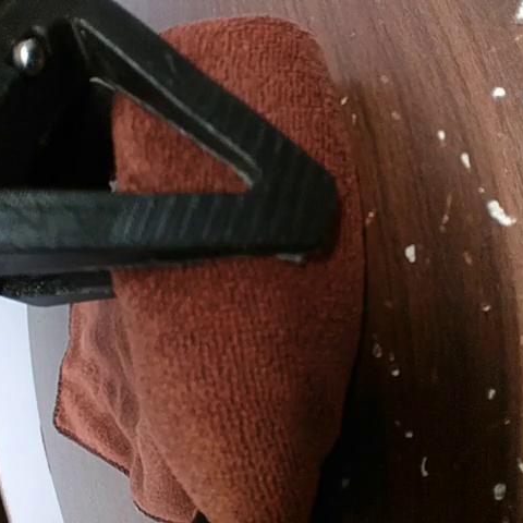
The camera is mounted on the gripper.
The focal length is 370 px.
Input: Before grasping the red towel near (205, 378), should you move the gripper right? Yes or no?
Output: no
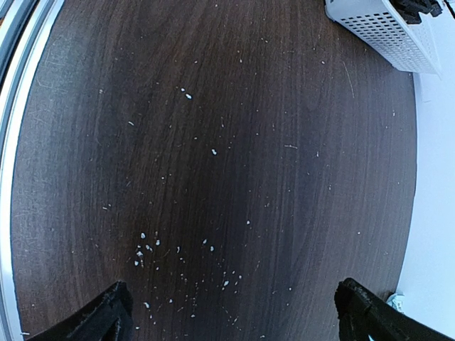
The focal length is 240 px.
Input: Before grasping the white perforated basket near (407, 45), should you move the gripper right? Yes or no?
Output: yes
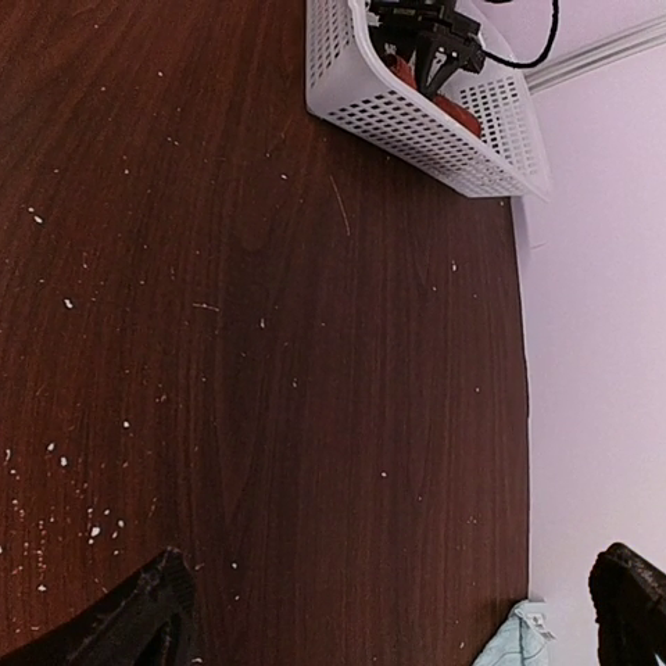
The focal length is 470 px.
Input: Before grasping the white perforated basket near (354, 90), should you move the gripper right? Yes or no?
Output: no
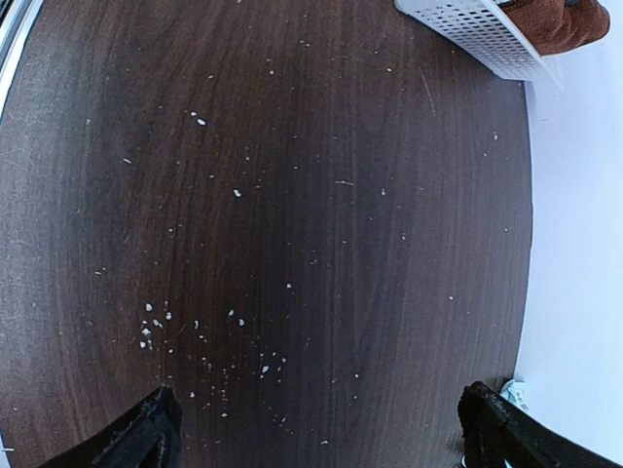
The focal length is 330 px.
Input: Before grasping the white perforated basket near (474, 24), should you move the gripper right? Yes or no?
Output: yes
